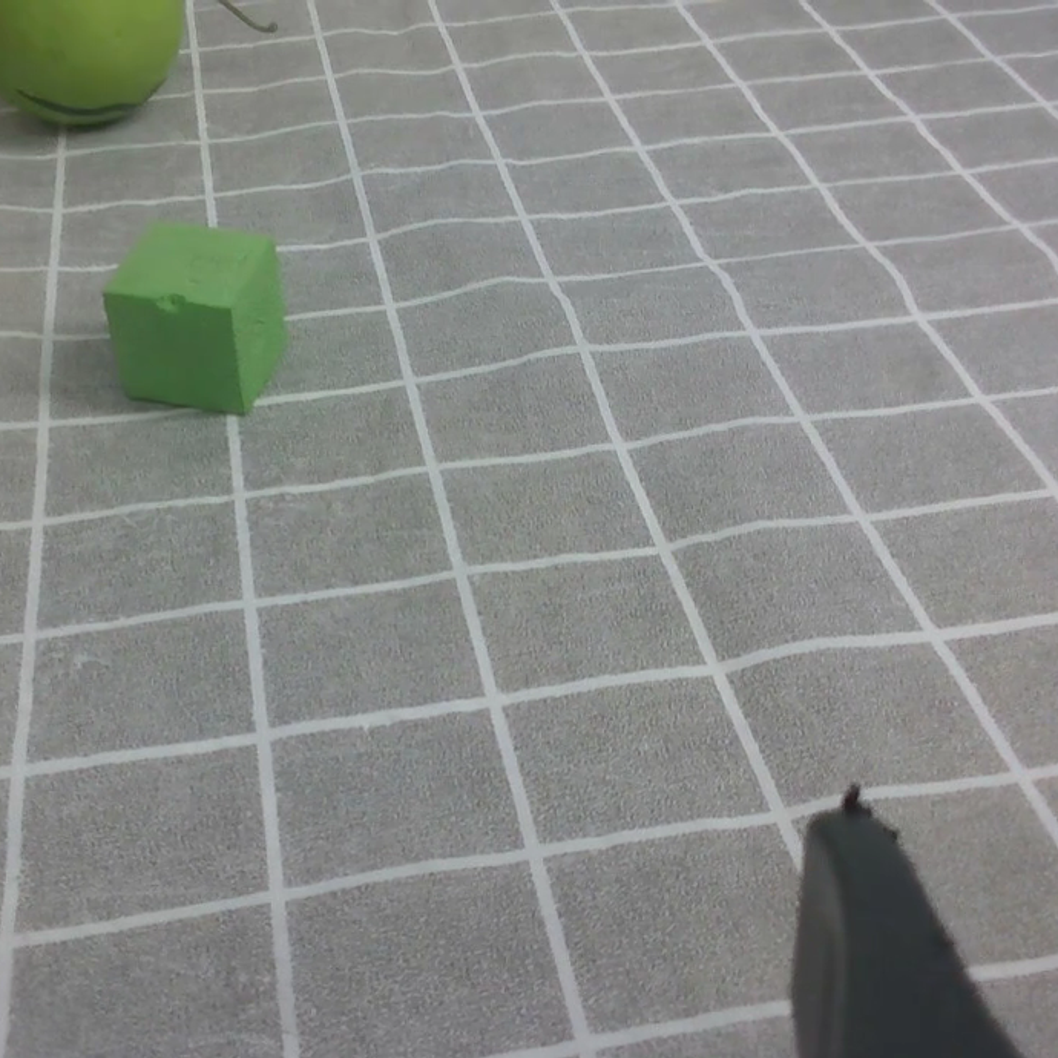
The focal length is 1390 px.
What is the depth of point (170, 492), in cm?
34.5
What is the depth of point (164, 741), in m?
0.288
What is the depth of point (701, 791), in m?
0.273
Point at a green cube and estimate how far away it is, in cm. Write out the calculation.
Pixel: (192, 296)
Edges: (184, 405), (206, 227)
Span in the image = √((206 - 184)² + (405 - 227)²) = 179 px
Real span ≈ 4.6 cm
Distance from the camera = focal length · real span / span in the image = 1390 · 4.6 / 179 = 35.7 cm
